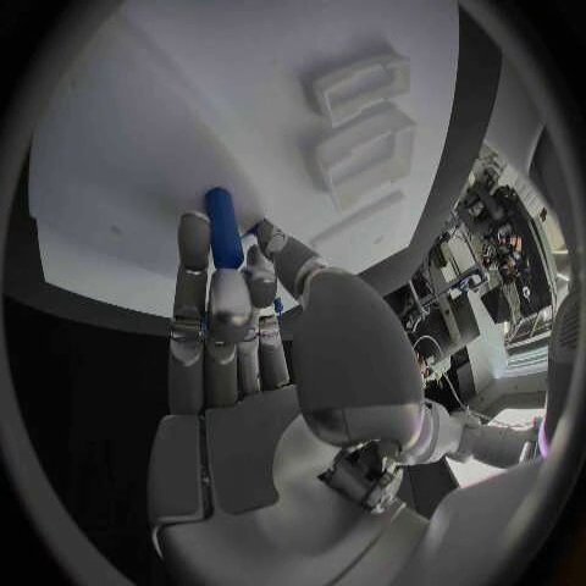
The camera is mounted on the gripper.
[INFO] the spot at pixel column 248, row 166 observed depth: 9.2 centimetres
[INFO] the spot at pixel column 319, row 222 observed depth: 15.9 centimetres
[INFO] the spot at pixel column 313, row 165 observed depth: 10.4 centimetres
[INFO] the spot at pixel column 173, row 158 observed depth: 6.5 centimetres
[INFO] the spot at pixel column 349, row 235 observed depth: 17.5 centimetres
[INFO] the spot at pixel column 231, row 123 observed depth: 6.7 centimetres
